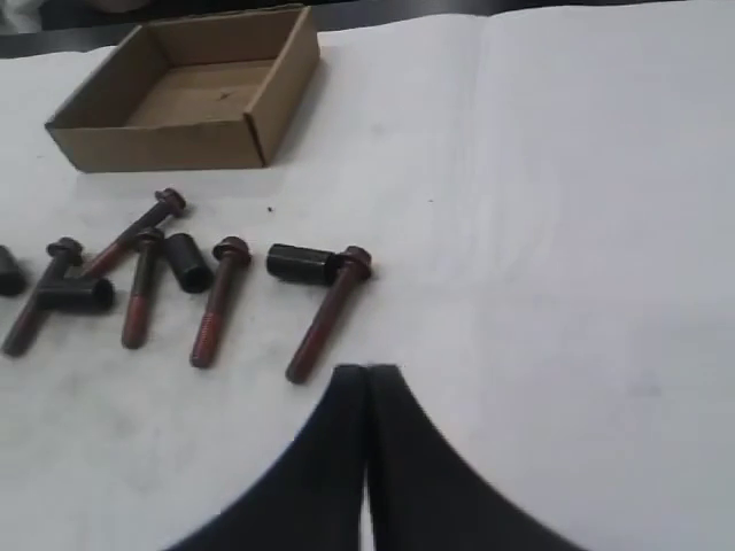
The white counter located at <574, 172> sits 0.32 meters from the camera.
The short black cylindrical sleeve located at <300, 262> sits 0.28 meters from the camera.
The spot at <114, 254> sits 0.33 meters from the camera.
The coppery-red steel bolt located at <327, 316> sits 0.26 meters from the camera.
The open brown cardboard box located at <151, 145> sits 0.37 meters from the camera.
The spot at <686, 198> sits 0.29 meters from the camera.
